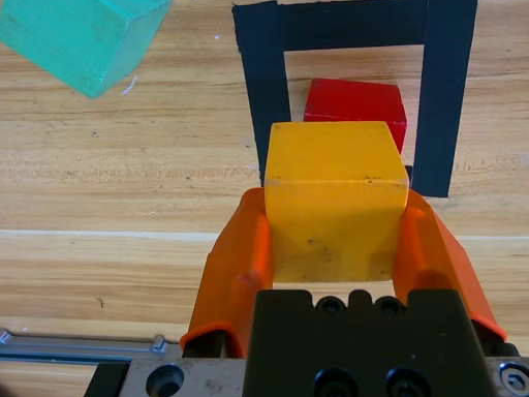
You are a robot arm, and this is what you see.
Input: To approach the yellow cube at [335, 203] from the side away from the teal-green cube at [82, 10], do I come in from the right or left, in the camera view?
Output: Right
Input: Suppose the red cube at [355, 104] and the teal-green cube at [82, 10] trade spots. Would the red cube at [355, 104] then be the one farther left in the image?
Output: Yes
